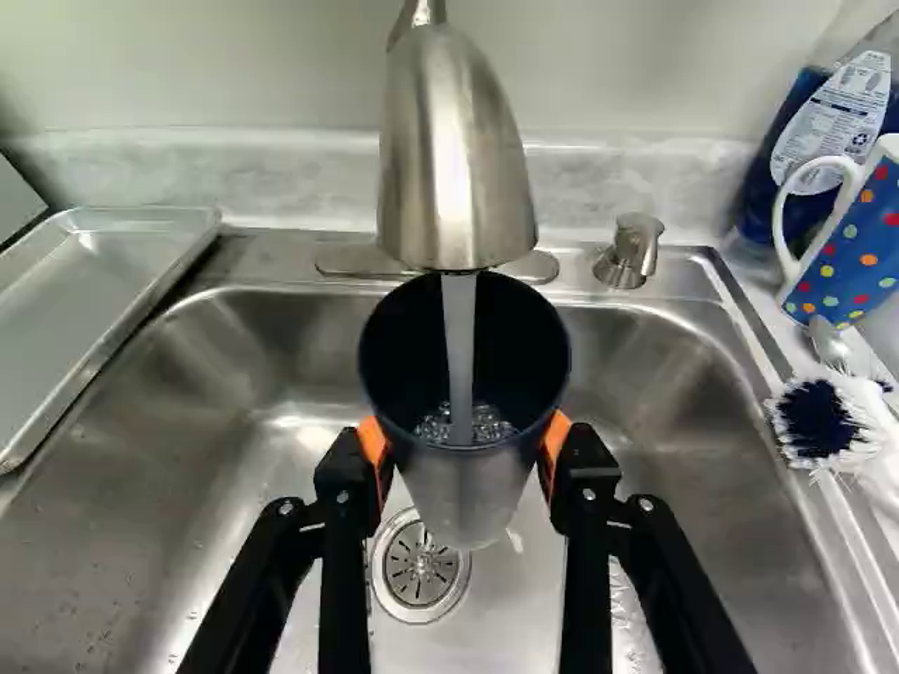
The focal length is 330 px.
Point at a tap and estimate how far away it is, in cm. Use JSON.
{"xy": [625, 263], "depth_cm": 31.6}
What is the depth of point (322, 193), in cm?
38.2
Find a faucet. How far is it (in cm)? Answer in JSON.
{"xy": [454, 195], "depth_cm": 9.2}
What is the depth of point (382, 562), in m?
0.37
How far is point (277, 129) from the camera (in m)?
0.35
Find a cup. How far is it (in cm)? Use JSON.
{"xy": [825, 273], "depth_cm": 25.3}
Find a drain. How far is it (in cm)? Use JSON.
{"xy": [419, 576], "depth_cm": 36.0}
